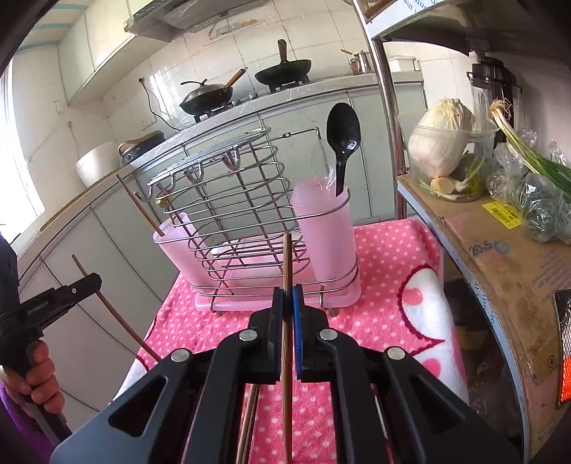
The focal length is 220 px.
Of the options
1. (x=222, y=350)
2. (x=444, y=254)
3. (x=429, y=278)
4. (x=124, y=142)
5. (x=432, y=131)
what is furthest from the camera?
(x=124, y=142)

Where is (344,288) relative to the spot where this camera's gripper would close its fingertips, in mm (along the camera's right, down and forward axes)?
(72, 30, 137)

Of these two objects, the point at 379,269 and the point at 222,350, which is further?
the point at 379,269

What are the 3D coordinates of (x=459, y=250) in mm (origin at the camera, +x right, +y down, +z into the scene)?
(271, 23, 267)

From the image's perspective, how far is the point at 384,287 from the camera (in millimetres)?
291

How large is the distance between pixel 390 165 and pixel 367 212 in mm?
283

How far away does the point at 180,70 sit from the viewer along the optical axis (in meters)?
1.11

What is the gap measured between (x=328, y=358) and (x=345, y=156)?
182mm

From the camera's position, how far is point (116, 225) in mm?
842

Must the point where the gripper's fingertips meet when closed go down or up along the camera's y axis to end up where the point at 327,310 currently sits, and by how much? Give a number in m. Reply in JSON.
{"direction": "down", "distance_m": 0.070}

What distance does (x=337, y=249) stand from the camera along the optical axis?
23.3 cm

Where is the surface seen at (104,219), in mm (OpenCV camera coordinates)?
(-855, -77, 770)

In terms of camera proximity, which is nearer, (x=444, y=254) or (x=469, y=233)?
(x=469, y=233)

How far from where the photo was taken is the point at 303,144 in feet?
3.02

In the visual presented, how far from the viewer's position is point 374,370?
0.06m

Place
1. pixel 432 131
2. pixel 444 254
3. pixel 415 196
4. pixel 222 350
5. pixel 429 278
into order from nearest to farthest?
pixel 222 350, pixel 429 278, pixel 432 131, pixel 444 254, pixel 415 196

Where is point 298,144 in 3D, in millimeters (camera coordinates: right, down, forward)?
(55, -407, 922)

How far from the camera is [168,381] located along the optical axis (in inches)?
2.00

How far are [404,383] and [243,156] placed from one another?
3.369 feet

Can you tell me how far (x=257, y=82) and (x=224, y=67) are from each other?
0.875ft

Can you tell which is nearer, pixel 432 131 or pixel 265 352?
pixel 265 352

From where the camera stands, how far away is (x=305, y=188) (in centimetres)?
22.4

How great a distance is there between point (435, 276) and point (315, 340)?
274mm

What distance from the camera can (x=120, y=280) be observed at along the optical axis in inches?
31.65

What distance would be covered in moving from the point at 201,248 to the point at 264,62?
1.43m

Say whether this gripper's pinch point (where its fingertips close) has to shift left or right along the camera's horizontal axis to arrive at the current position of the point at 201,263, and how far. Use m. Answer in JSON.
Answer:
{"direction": "left", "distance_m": 0.126}

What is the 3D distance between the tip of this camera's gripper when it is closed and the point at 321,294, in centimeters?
15.6
